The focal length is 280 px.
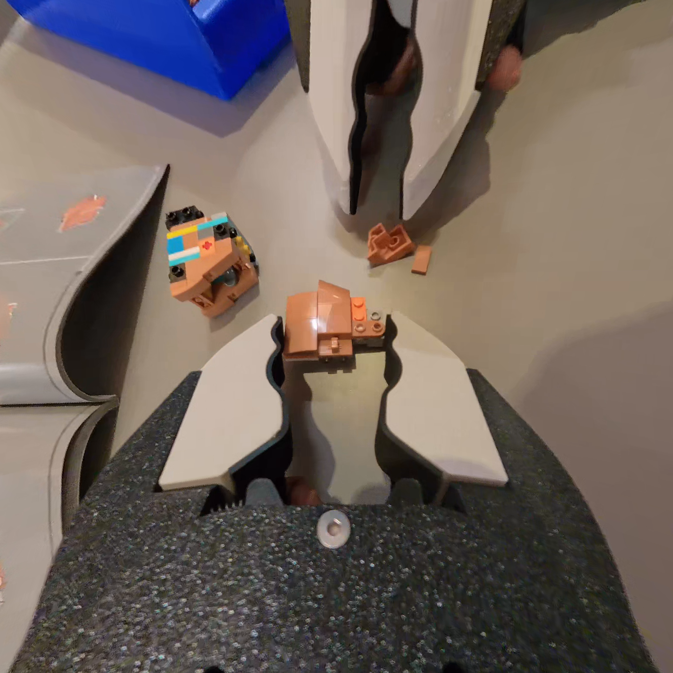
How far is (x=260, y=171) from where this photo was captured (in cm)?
19.0

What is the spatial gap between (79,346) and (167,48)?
207 mm

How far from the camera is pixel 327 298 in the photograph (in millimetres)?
136

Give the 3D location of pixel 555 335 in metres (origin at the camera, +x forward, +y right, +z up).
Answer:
(0.138, 0.107, 0.000)

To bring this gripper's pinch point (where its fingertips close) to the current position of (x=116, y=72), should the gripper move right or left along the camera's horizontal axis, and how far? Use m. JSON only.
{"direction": "left", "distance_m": 0.185}

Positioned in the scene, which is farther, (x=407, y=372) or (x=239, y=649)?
(x=407, y=372)

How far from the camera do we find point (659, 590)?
4.25 inches

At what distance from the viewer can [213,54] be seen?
0.170 meters

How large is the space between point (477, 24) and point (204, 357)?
186 millimetres

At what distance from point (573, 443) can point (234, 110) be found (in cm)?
29.2

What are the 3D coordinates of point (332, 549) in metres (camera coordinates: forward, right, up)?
(0.048, -0.001, -0.036)

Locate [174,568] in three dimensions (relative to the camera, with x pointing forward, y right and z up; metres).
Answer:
(0.045, -0.026, -0.037)

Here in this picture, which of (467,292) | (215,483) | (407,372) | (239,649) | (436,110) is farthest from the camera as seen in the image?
(467,292)

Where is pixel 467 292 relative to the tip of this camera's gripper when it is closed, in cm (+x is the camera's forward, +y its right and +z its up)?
(0.5, 7.0, 1.4)

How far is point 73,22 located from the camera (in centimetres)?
22.9

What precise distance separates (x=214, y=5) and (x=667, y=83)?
268 millimetres

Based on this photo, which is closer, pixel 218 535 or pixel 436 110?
pixel 218 535

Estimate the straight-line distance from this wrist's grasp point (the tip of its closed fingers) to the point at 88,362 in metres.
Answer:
0.148

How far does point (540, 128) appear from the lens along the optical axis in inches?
6.74

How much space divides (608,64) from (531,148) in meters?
0.081

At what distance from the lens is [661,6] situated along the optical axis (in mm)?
184

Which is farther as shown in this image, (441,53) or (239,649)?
(441,53)

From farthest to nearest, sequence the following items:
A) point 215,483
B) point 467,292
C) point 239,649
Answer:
point 467,292, point 215,483, point 239,649

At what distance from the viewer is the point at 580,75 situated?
7.00 inches

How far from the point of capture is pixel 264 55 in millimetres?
215

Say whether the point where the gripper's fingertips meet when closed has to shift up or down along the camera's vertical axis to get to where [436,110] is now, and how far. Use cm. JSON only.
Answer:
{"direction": "up", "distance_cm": 8.5}

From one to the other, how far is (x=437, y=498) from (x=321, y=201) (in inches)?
6.66
